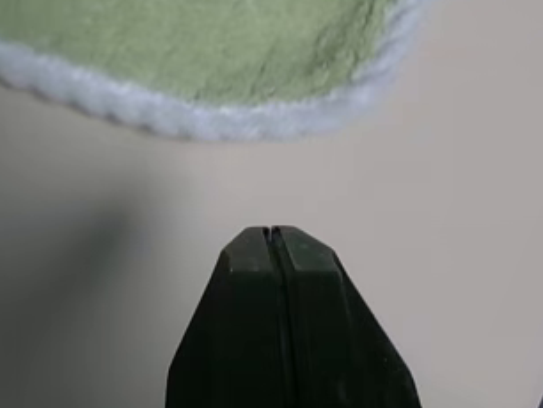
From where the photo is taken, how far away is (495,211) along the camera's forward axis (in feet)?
0.722

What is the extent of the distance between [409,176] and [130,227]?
0.083 metres

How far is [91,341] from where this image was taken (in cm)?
18.1

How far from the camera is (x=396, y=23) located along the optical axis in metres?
0.198

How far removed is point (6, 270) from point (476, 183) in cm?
13.8

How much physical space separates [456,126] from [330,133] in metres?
0.041

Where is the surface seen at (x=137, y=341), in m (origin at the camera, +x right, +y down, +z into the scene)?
(-0.036, 0.036, 0.185)

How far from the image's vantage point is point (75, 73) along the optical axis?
168mm

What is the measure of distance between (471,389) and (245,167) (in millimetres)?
98

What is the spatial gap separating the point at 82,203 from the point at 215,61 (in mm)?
51

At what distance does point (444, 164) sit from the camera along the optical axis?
0.214 m

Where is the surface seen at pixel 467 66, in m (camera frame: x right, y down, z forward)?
(0.058, -0.041, 0.215)

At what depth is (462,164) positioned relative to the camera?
8.50 inches

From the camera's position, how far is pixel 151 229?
18.5cm

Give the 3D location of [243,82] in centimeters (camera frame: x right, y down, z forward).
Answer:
(-0.8, -3.2, 18.4)

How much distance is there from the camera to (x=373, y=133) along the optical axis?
20.7cm

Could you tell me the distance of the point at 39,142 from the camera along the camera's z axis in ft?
0.575

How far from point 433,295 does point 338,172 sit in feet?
0.157
